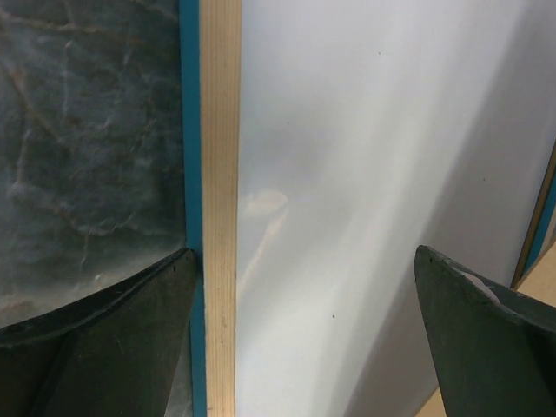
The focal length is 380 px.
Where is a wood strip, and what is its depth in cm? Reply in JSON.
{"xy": [220, 280], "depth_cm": 16.6}
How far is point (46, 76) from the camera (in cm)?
11.5
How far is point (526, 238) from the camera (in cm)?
36.6
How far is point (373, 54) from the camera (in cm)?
18.2
